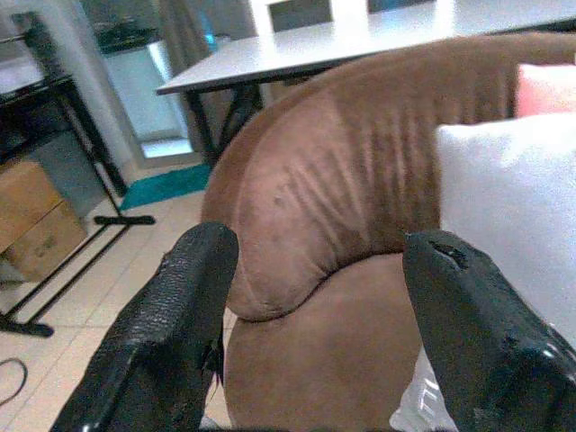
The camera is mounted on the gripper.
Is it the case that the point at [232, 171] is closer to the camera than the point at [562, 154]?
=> no
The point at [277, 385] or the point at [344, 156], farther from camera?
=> the point at [344, 156]
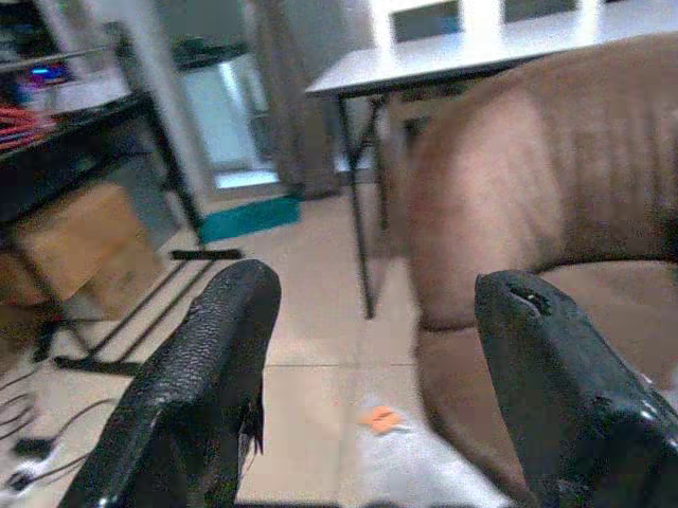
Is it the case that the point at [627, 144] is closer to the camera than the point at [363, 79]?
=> yes
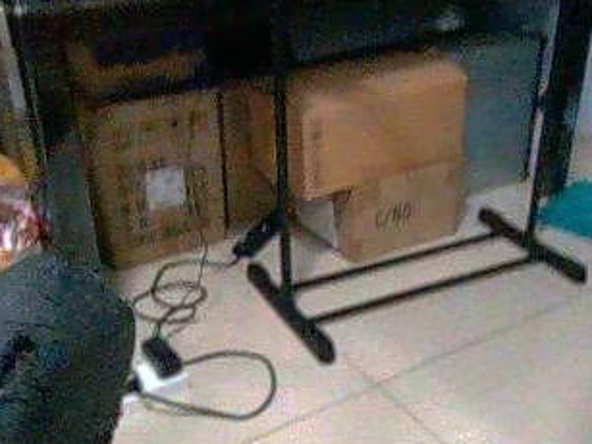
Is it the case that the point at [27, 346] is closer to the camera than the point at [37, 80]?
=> yes
